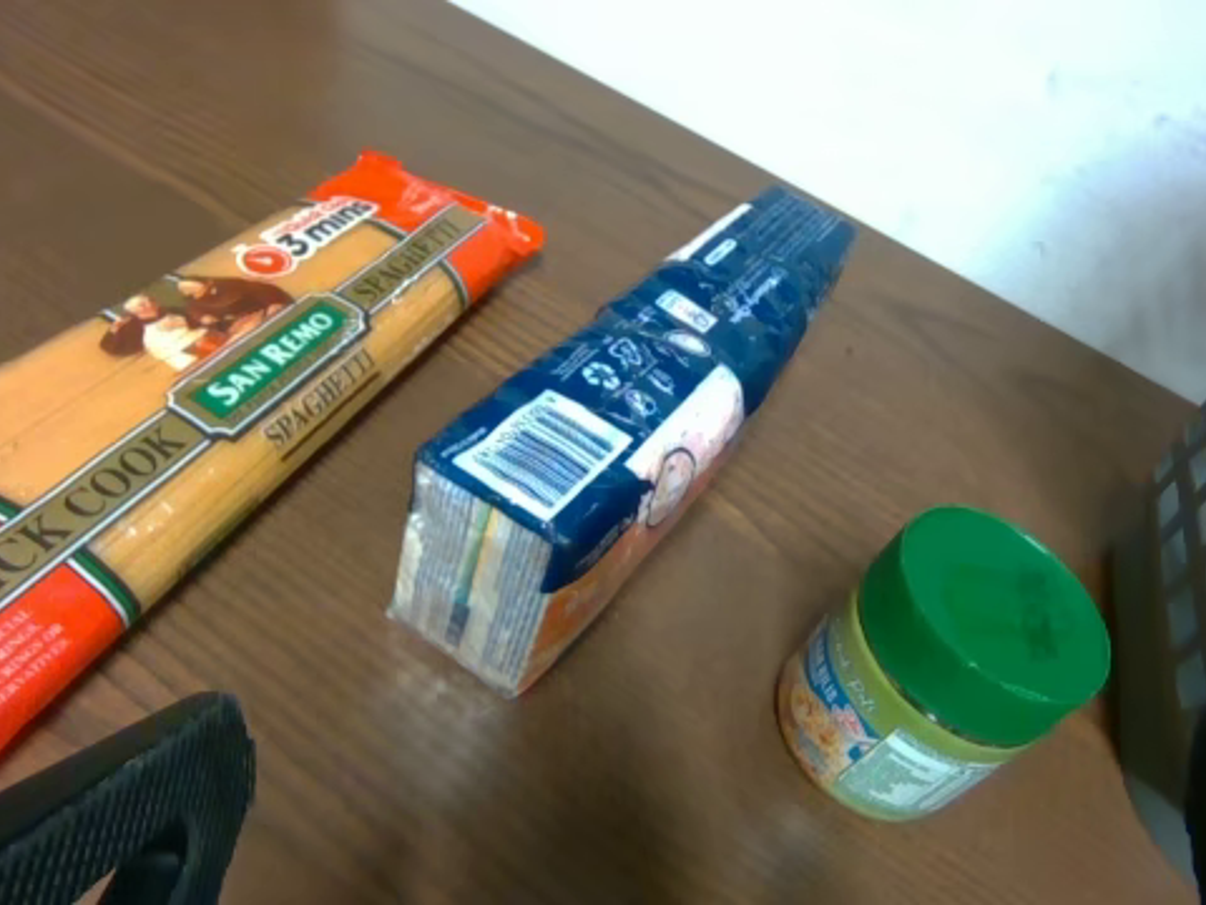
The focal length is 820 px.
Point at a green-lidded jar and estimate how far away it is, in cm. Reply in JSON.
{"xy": [935, 674], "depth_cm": 21.5}
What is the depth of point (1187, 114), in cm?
46.9
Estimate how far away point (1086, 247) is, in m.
0.534
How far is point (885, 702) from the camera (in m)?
0.227
